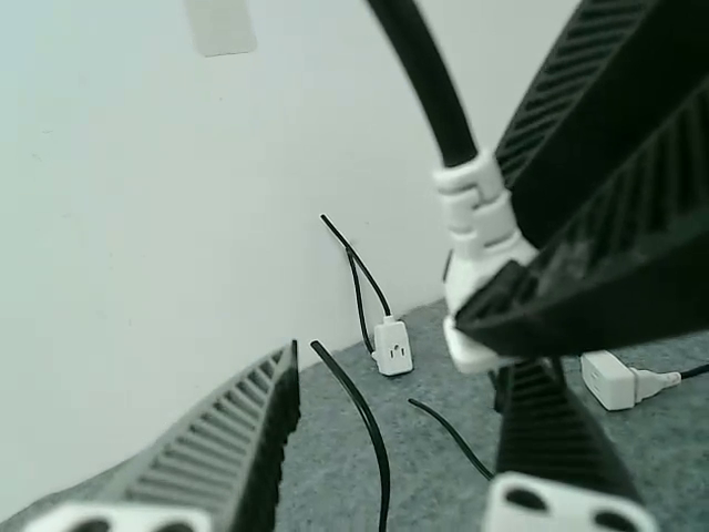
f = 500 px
How much jaw opening does the plug at pixel [392, 349] require? Use a full sentence.

The plug at pixel [392, 349] measures 3.4 cm across.

How long do you think the plug at pixel [392, 349] is? Use a full sentence.

Judging from the image, the plug at pixel [392, 349] is about 5.8 cm long.

